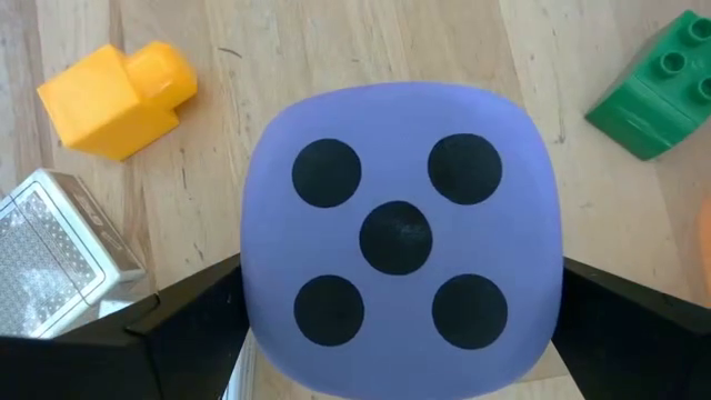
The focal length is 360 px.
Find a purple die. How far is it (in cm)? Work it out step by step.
Location: (403, 251)
Edges: (241, 241), (560, 241)
Apparent span = 560 - 241 = 319 px
Real span ≈ 7.5 cm
Distance = focal length · real span / apparent span = 360 · 7.5 / 319 = 8.5 cm
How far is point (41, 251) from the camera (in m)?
0.160
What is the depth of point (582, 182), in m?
0.156
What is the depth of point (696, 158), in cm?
15.2
